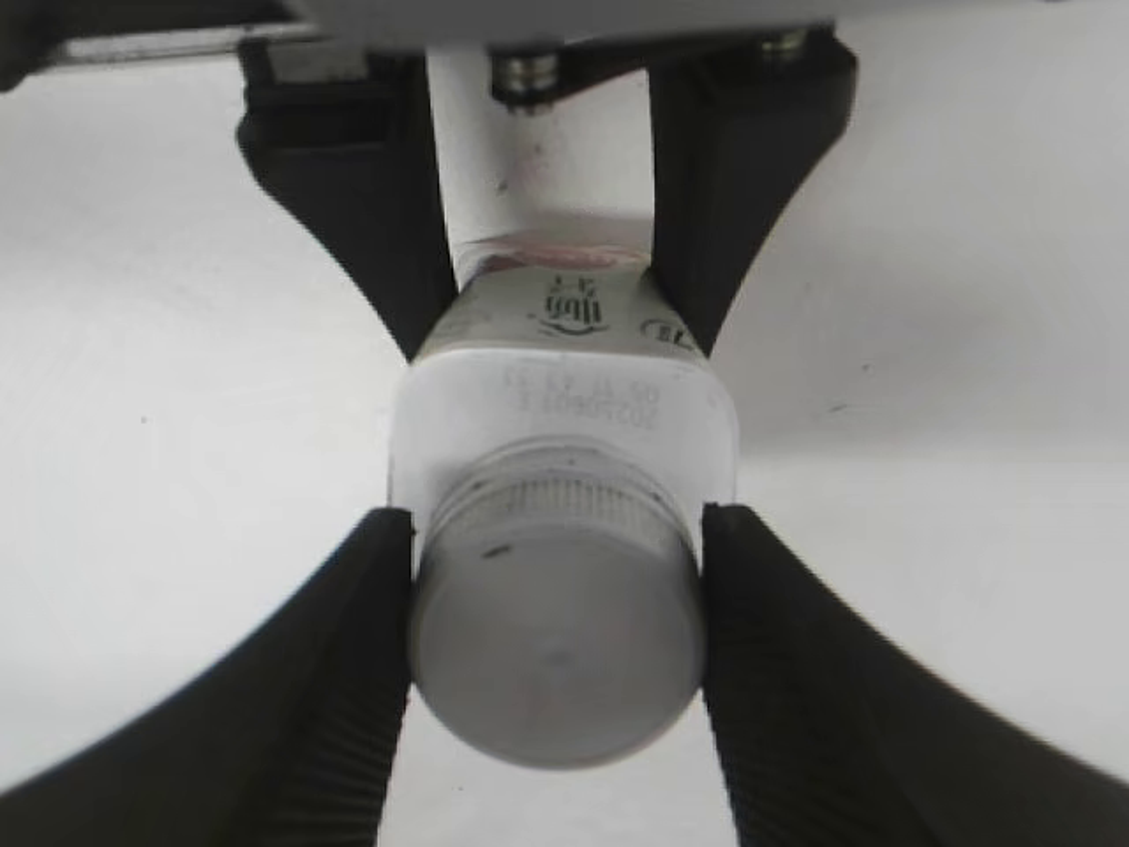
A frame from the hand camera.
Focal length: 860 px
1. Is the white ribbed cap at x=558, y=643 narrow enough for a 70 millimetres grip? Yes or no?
Yes.
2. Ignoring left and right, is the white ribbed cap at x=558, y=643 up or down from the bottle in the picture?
Down.
